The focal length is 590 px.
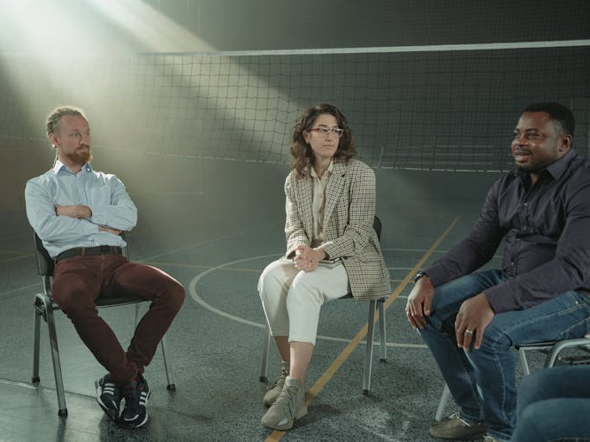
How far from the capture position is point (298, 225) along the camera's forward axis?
10.4 ft

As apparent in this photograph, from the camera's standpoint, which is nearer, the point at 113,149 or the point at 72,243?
the point at 72,243

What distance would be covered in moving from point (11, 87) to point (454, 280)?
891cm

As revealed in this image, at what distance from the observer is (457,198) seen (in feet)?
45.9

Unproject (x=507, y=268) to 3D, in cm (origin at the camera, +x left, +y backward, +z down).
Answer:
(-91, -251, 20)

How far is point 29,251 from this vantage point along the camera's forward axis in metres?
7.11

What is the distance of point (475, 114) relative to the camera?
1322cm

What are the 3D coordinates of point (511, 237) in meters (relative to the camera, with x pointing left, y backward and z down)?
(-0.92, -2.49, 0.07)

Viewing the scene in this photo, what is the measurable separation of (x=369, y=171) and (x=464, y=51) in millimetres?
10859

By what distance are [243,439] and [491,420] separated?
1013mm

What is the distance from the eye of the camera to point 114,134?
11044mm

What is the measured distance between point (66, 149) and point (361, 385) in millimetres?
1968

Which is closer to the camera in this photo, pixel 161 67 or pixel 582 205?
pixel 582 205

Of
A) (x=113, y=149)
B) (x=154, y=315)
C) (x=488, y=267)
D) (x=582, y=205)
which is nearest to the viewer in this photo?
(x=582, y=205)

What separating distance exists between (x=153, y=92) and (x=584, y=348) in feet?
34.9

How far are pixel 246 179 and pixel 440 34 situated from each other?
565 cm

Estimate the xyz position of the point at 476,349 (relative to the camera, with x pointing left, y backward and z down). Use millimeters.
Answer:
(-659, -2142, 468)

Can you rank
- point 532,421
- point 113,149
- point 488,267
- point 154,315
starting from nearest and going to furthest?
1. point 532,421
2. point 154,315
3. point 488,267
4. point 113,149

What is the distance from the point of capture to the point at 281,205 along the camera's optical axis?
13064 millimetres

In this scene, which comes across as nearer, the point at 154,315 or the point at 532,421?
the point at 532,421

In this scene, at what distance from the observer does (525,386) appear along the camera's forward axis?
5.65 ft

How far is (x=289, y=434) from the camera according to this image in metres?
2.56

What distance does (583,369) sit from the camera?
5.49 feet
